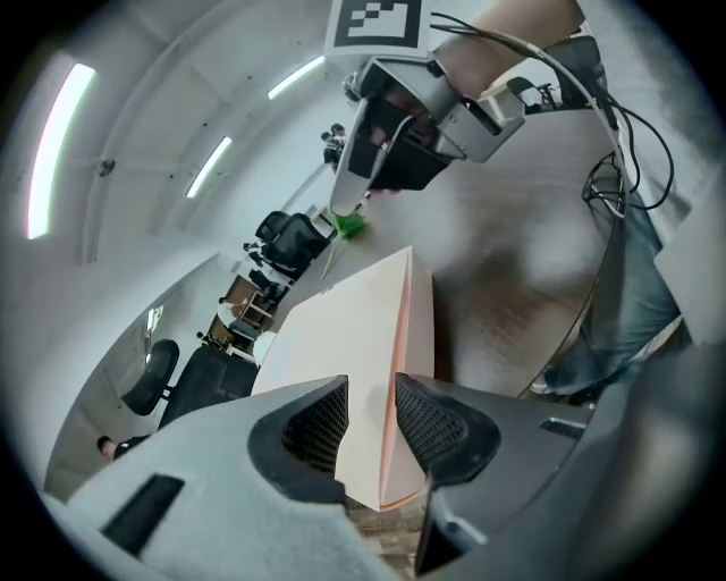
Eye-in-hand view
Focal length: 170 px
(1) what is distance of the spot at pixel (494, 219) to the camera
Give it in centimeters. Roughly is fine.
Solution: 19 cm
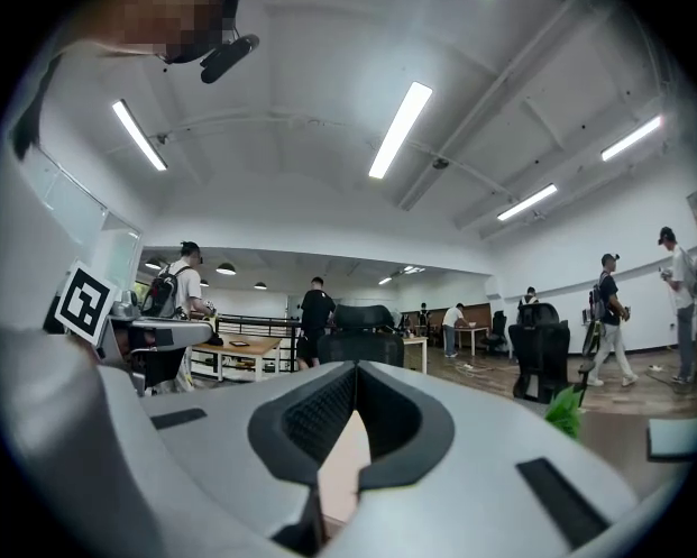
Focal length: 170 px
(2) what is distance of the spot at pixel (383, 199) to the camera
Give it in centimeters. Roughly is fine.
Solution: 332 cm
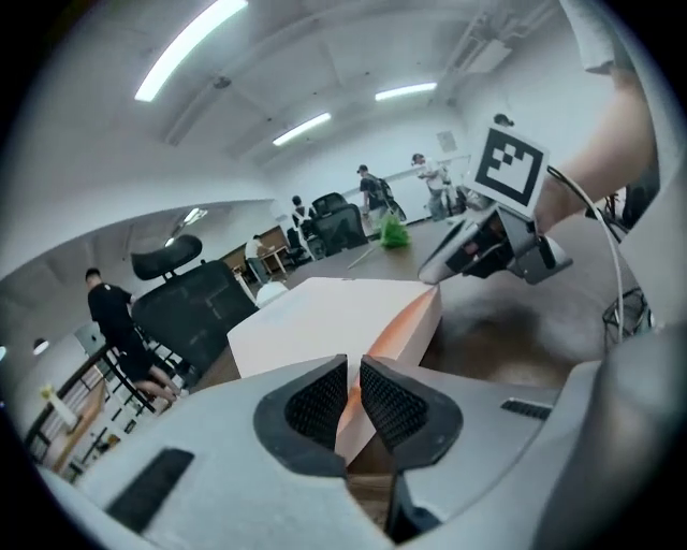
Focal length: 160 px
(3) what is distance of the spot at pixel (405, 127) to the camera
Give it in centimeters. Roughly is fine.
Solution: 321 cm
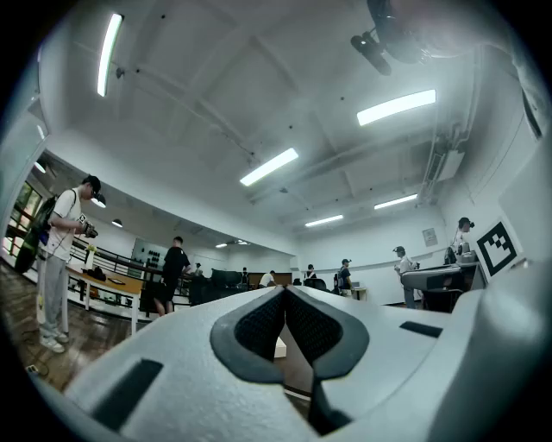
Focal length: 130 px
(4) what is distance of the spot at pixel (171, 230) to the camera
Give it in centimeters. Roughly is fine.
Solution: 460 cm
